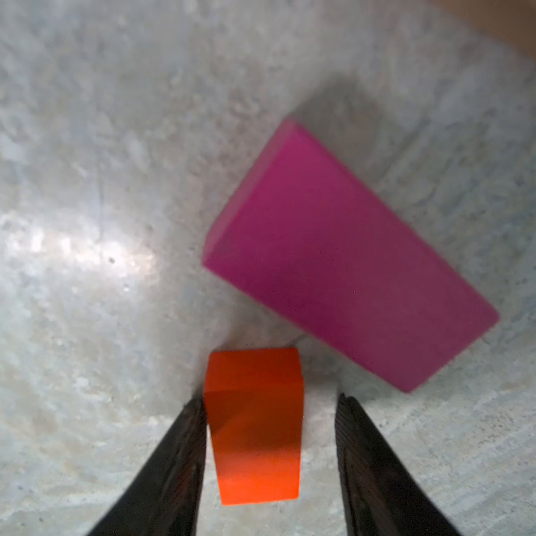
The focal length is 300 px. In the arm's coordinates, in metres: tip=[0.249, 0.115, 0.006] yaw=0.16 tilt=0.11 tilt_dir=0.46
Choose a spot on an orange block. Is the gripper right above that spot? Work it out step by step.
Orange block: at (254, 431)
Where the gripper would land: (267, 436)
Error right in the picture ≈ -0.004 m
Error up in the picture ≈ 0.012 m
Picture right, in the arm's axes = (cos(yaw), sin(yaw)) = (cos(0.16), sin(0.16)) = (0.987, 0.159)
Picture up, in the arm's axes = (-sin(yaw), cos(yaw)) = (-0.159, 0.987)
Move = error right · picture right + error up · picture up = -0.004 · (0.987, 0.159) + 0.012 · (-0.159, 0.987) = (-0.006, 0.011) m
New position = tip + move = (0.249, 0.115) + (-0.006, 0.011) = (0.243, 0.126) m
Distance to move = √((-0.006)² + 0.011²) = 0.013 m
Lined up (within 0.02 m)? 0.013 < 0.02, so yes
